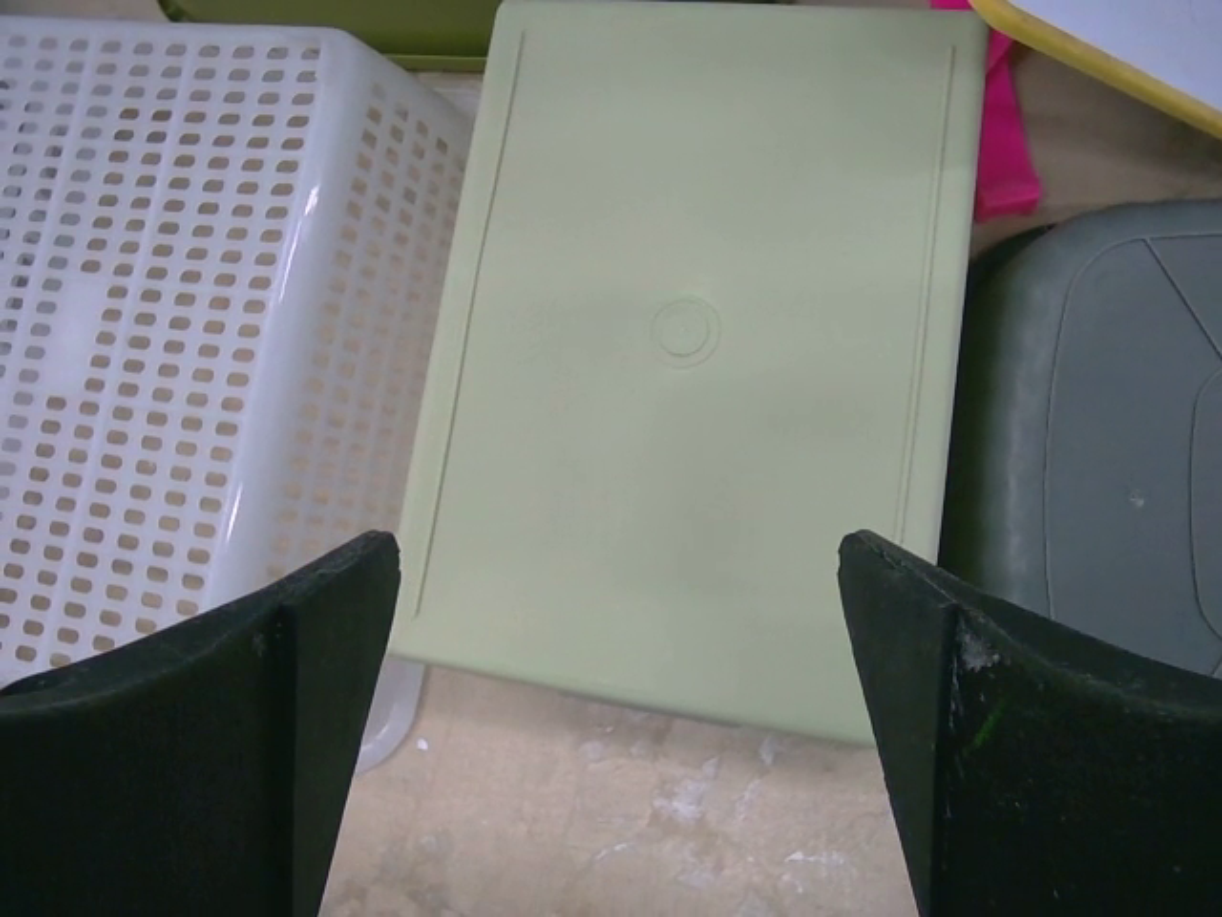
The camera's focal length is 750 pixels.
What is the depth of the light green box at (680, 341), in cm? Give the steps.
True span ≈ 18.5 cm
Endpoints: (444, 305), (954, 384)
Span in the image = √((954 - 444)² + (384 - 305)²) = 516 px
Distance = focal length × true span / span in the image = 750 × 18.5 / 516 = 26.9 cm
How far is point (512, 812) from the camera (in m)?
0.341
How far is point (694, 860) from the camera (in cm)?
32.5
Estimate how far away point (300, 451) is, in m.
0.285
